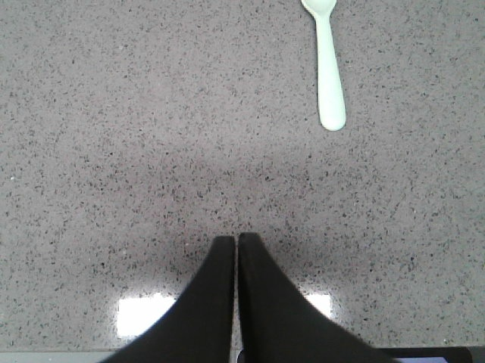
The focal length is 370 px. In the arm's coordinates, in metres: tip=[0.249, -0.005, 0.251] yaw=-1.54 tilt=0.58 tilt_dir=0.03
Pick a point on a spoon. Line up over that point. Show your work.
Spoon: pixel (330, 96)
Going straight down, the gripper lands at: (229, 247)
Gap right in the picture ≈ 0.086 m
Gap up in the picture ≈ 0.126 m
Picture right, in the arm's axes = (cos(yaw), sin(yaw)) = (cos(-1.54), sin(-1.54)) = (0.031, -1.000)
Picture up, in the arm's axes = (-sin(yaw), cos(yaw)) = (1.000, 0.031)
Move = gap right * picture right + gap up * picture up = 0.086 * (0.031, -1.000) + 0.126 * (1.000, 0.031) = (0.129, -0.082) m
Target = tip + move = (0.249, -0.005) + (0.129, -0.082) = (0.378, -0.087) m
Length of the move = sqrt(0.129^2 + (-0.082)^2) = 0.153 m
Lined up before moving (within 0.02 m)? 0.153 >= 0.02, so no
